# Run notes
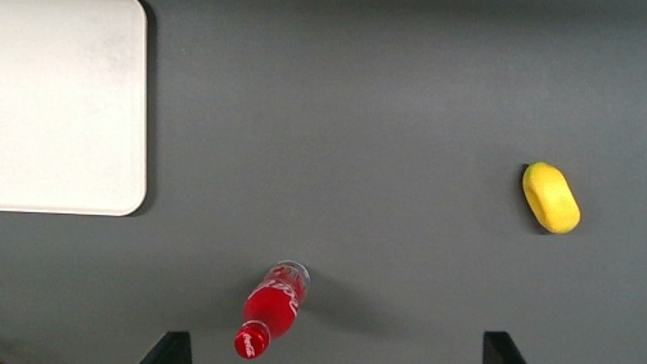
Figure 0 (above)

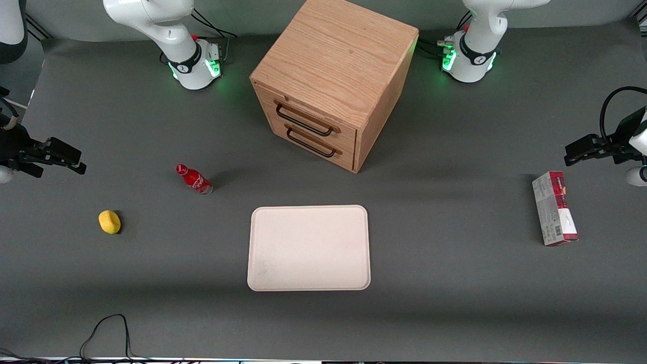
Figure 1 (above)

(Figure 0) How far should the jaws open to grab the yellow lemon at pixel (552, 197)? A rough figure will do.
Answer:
5 centimeters
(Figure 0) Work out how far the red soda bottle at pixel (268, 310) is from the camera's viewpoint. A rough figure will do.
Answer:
47 centimeters
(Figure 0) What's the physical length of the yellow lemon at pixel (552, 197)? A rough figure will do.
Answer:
8 centimeters
